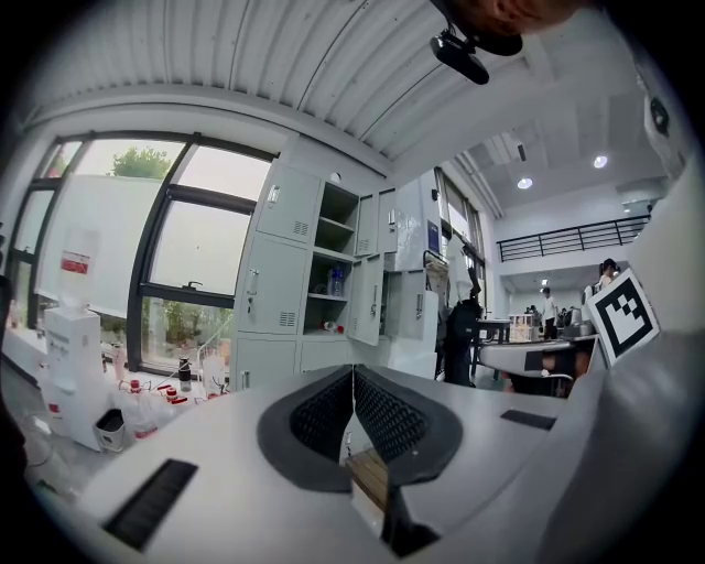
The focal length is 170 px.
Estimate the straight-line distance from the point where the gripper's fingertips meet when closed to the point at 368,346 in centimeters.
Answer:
92.3

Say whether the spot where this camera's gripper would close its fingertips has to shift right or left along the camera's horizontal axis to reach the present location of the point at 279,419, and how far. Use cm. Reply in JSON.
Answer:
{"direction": "left", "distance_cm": 3.6}

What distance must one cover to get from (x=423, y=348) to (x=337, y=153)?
6.820 feet

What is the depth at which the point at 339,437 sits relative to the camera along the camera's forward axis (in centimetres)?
8.3

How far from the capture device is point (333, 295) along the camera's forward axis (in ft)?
3.283

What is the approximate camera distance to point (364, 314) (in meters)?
0.798

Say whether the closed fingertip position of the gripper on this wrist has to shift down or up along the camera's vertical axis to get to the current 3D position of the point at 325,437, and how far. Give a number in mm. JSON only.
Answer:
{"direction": "down", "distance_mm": 31}

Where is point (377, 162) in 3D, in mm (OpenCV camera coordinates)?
(302, -1433, 1691)

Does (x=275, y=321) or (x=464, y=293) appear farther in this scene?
(x=464, y=293)

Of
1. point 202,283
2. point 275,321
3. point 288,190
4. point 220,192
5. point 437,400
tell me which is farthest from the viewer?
point 220,192

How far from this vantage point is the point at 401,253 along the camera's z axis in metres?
1.286

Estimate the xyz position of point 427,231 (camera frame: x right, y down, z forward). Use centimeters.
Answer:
(110.7, -75.7, 223.0)

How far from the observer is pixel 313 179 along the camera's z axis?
862mm

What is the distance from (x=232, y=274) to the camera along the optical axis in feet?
4.014

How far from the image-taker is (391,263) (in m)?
1.132

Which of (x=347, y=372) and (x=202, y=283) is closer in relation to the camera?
(x=347, y=372)

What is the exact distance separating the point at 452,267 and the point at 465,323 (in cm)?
59.1

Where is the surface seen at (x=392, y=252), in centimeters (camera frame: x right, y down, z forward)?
(21.2, -16.1, 83.7)

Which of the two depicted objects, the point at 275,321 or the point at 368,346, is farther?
the point at 368,346

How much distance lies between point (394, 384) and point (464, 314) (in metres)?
1.809

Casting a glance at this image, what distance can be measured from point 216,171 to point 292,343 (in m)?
1.764

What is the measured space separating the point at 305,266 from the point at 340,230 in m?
0.388

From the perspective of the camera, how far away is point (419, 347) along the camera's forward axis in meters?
1.157

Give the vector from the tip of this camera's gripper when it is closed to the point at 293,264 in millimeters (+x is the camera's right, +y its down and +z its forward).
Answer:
(-288, -146, 666)

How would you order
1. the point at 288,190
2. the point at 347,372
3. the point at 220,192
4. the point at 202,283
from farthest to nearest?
the point at 220,192
the point at 202,283
the point at 288,190
the point at 347,372

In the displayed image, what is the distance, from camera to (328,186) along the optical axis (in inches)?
36.77

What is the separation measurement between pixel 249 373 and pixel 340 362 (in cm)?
46.6
